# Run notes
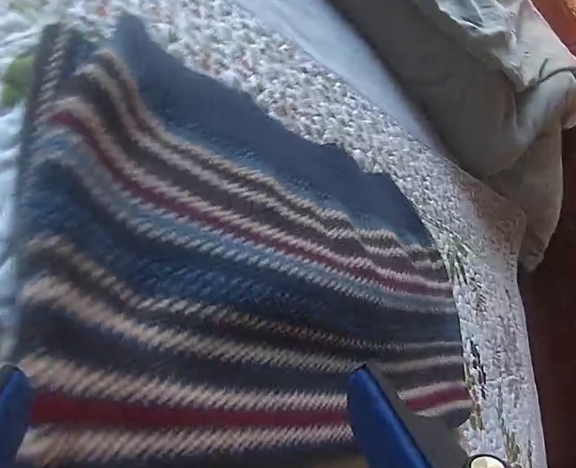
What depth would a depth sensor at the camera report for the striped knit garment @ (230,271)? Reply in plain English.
About 247mm.
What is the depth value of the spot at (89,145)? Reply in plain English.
I'd say 197mm.
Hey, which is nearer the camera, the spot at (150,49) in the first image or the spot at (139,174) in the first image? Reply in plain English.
The spot at (139,174) in the first image is in front.
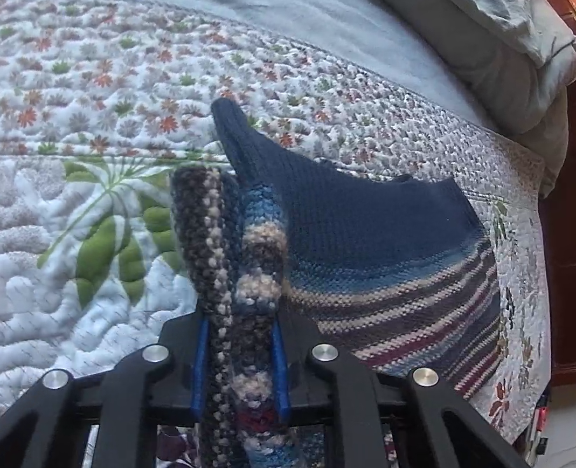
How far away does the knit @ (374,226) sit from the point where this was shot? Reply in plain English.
It's 269mm away.
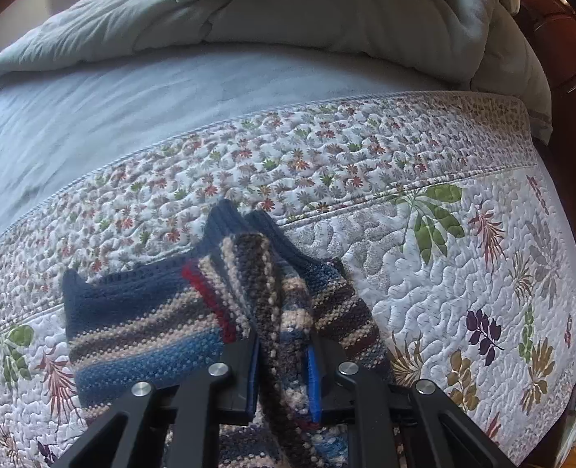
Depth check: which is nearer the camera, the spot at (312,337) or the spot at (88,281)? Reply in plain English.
Looks like the spot at (312,337).
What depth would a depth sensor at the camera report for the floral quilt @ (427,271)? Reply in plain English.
Maybe 252mm.
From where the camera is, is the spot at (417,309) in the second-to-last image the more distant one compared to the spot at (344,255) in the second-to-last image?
yes
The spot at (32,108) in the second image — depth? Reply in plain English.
The depth is 150mm.
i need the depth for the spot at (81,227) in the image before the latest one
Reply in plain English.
About 161mm.
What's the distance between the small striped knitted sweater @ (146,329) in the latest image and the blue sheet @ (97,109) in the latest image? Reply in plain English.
It comes to 387mm.
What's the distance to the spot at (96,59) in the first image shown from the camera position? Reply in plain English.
Approximately 224mm.
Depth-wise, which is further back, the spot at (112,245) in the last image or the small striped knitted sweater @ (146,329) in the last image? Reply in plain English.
The spot at (112,245) in the last image is deeper.
